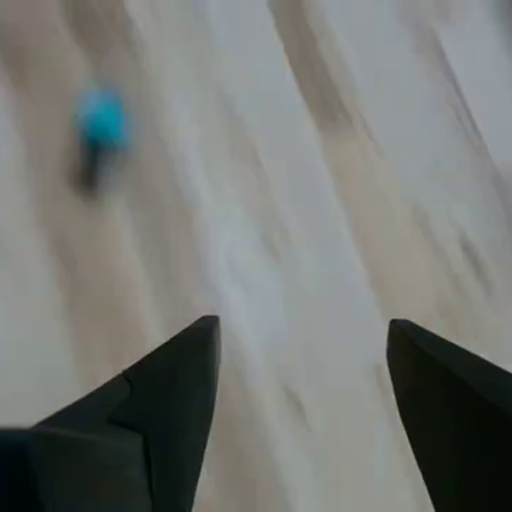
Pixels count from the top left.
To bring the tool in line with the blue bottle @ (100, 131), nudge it left.
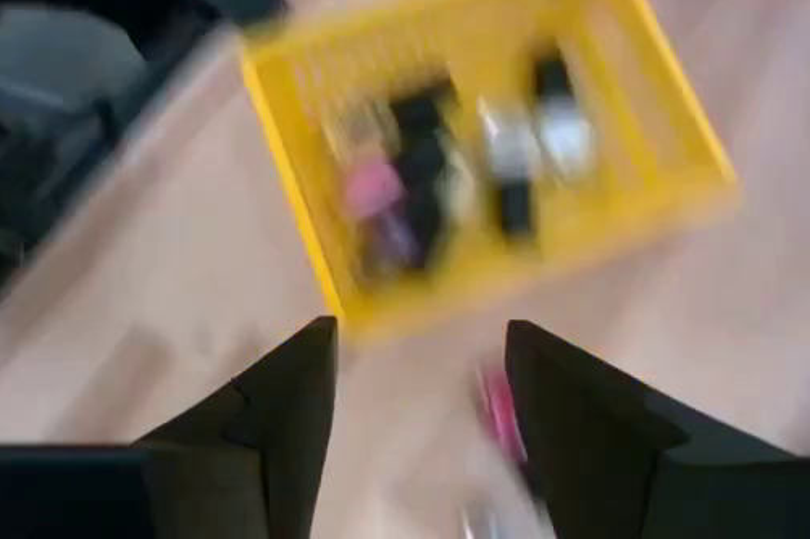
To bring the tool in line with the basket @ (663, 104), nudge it right.
